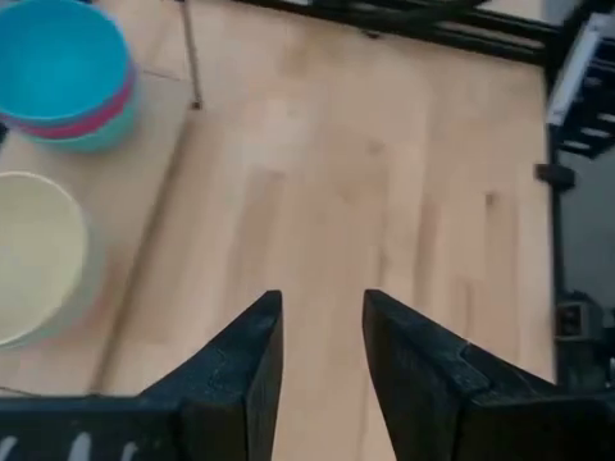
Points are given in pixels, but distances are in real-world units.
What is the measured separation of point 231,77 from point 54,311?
0.419 m

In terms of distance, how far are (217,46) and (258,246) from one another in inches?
12.67

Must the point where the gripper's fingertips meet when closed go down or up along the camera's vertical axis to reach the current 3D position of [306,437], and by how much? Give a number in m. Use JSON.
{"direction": "down", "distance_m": 0.209}

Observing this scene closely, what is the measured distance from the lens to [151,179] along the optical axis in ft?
1.600

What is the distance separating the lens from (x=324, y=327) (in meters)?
0.501

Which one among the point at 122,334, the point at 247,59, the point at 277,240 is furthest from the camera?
the point at 247,59

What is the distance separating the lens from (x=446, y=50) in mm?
682

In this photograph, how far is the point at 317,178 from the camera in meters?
0.569

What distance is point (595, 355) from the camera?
1.630 feet

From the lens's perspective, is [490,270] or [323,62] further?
[323,62]

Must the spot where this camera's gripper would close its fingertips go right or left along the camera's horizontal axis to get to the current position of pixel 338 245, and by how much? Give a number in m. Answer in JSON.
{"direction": "right", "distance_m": 0.034}

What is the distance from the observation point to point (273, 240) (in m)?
0.530

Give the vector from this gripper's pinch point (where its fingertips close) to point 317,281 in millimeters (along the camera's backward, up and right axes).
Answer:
(-409, -43, 6)

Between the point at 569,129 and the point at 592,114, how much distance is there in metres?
0.042

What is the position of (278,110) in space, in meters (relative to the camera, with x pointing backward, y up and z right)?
(-0.598, 0.173, -0.042)

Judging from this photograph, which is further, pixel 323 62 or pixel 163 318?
pixel 323 62

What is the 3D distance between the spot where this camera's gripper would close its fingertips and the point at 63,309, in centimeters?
29.7

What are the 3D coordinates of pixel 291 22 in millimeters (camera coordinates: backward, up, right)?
(-657, 330, -26)

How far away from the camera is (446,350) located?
7.0cm

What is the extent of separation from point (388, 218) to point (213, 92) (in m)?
0.306

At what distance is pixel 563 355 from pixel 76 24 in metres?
0.684

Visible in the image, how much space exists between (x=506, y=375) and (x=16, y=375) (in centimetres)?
48.0

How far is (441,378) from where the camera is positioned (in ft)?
0.205

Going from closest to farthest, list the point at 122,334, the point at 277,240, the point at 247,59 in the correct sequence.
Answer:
the point at 122,334, the point at 277,240, the point at 247,59

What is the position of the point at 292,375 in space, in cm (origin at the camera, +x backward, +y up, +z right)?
(-47.6, -16.8, -1.7)

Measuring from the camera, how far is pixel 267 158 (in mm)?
569

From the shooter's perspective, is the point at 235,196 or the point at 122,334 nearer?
the point at 122,334
